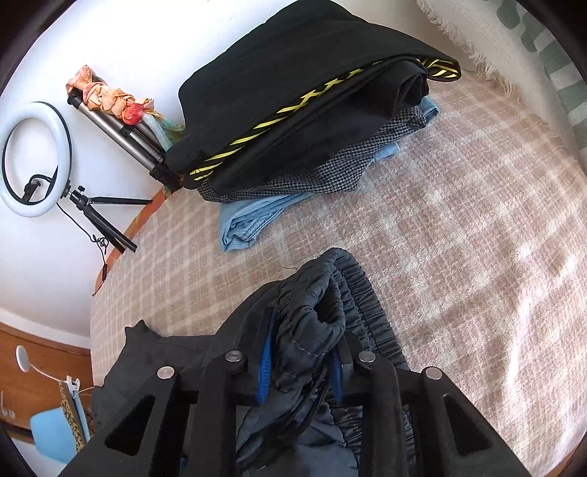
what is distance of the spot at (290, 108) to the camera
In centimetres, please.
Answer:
11.9 cm
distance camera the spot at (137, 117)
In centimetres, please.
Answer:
23.1 cm
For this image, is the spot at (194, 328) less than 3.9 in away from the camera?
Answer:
No
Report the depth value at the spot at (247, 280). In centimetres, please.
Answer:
22.0 cm
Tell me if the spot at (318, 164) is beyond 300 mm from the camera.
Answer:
No
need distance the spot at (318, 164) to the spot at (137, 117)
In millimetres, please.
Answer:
308 mm
